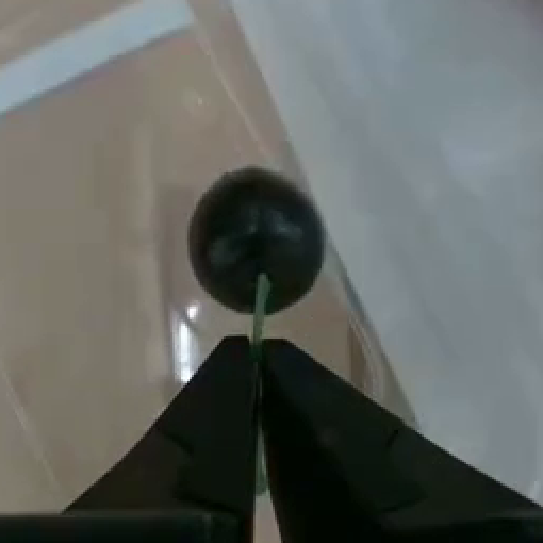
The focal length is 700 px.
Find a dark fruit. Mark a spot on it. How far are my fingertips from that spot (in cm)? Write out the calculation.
Where the fingertips would meet: at (275, 366), depth ≈ 10.9 cm
Dark fruit: at (256, 233), depth ≈ 11.4 cm
Forward = object depth - fingertip depth = 11.4 - 10.9 = 0.5 cm
Right of the fingertips ≈ -0.3 cm
Down from the fingertips ≈ -2.1 cm
Straight-line distance = √(forward² + right² + down²) = √(0.5² + (-0.3)² + (-2.1)²) = 2.2 cm
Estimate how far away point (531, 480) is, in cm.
14.4
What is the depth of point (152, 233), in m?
0.167
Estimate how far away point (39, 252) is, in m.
0.171
